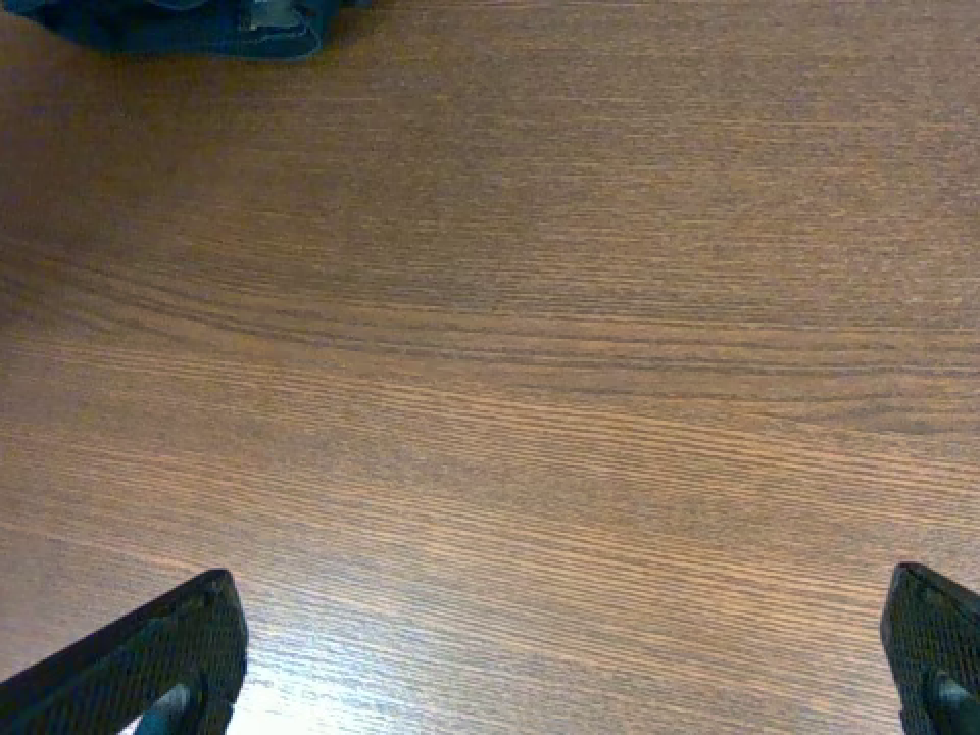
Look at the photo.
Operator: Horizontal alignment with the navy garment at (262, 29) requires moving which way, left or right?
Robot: Pretty sure it's left.
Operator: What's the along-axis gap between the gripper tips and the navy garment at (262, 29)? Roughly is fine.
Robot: Looks like 11 inches.
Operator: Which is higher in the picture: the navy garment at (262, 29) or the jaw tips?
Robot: The navy garment at (262, 29) is higher in the picture.
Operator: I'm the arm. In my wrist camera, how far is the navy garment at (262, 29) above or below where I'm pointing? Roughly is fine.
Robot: A correction of 3 inches up.
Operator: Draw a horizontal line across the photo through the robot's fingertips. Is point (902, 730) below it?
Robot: Yes.
